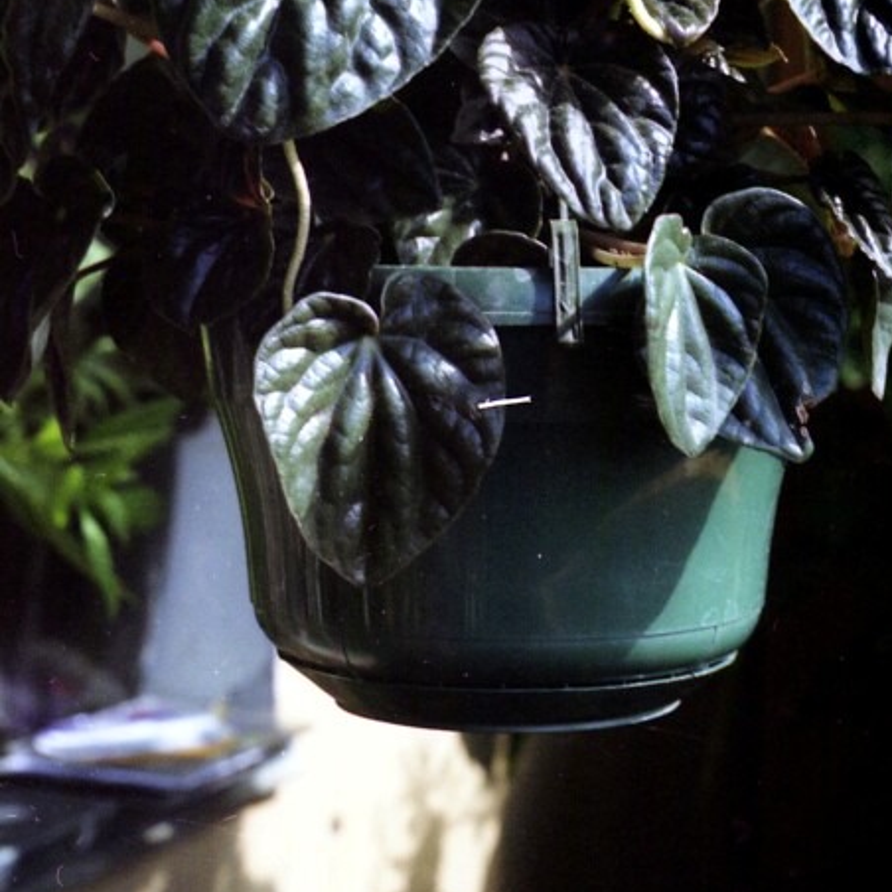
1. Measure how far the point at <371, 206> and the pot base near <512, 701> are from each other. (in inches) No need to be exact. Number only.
5
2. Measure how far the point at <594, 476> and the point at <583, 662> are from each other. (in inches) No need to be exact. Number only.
2
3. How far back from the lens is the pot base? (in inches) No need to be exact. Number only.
25
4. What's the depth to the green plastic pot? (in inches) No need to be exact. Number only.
25
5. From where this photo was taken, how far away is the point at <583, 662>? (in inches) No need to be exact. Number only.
25
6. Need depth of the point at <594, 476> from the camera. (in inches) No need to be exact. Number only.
25
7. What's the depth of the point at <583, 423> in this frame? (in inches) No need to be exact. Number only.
25
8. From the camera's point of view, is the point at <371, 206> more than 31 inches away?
nope
